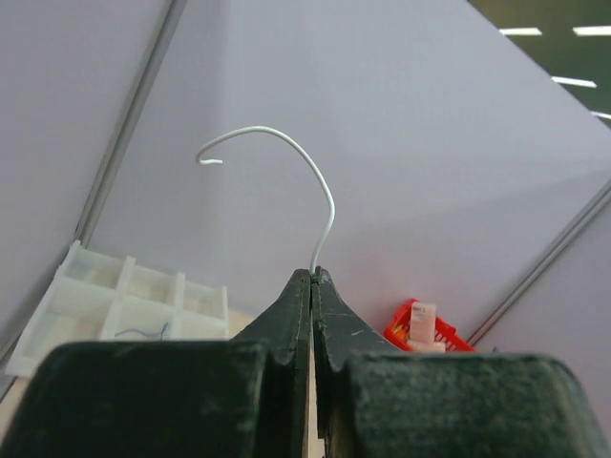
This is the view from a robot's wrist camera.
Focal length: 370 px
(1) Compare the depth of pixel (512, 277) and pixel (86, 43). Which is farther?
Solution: pixel (512, 277)
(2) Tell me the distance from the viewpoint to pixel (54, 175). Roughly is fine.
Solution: 53 centimetres
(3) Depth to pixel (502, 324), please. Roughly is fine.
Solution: 120 centimetres
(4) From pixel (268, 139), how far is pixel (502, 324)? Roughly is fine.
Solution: 95 centimetres
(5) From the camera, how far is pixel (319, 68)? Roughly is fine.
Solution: 81 centimetres
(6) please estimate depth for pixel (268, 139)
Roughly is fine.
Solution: 86 centimetres
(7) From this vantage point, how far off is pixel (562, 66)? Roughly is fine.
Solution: 283 centimetres
